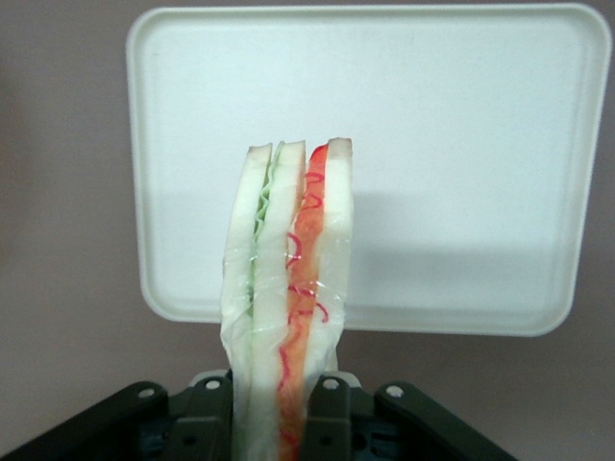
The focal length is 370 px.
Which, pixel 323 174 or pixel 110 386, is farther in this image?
pixel 110 386

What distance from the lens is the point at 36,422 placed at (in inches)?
15.23

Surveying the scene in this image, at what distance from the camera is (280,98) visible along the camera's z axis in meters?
0.310

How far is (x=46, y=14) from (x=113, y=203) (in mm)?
165

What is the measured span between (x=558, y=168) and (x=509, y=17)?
0.408ft

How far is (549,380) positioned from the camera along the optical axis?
33.6 cm

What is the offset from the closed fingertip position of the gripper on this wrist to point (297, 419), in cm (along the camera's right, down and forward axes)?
(0.8, 0.1, -5.7)

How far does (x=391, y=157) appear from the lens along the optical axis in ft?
1.021

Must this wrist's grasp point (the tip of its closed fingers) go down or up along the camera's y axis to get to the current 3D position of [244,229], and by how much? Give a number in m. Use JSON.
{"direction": "up", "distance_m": 0.055}

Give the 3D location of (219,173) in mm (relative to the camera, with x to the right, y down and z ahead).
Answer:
(-79, -54, 324)

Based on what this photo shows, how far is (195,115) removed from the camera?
0.317 metres

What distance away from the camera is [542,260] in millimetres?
316

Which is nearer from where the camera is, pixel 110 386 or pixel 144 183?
pixel 144 183

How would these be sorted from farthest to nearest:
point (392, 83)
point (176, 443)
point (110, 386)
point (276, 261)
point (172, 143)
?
point (110, 386) → point (172, 143) → point (392, 83) → point (276, 261) → point (176, 443)

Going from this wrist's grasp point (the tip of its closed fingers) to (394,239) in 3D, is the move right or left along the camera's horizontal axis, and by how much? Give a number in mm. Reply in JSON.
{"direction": "right", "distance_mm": 85}

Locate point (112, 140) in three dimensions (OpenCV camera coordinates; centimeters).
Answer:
(-17.5, -8.4, 32.9)

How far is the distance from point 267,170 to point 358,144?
0.183 m

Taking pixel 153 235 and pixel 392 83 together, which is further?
pixel 153 235

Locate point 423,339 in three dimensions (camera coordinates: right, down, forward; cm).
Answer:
(10.3, 9.5, 33.8)

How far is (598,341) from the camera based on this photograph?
1.068 feet

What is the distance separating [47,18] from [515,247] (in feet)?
1.449

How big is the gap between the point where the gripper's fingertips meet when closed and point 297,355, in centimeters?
5.3

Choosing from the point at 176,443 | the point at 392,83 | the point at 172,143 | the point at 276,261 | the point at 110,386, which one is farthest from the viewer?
the point at 110,386

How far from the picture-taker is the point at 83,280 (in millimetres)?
355

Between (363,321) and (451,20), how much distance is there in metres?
0.258

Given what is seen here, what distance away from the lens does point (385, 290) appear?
332mm

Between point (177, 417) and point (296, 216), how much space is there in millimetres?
71
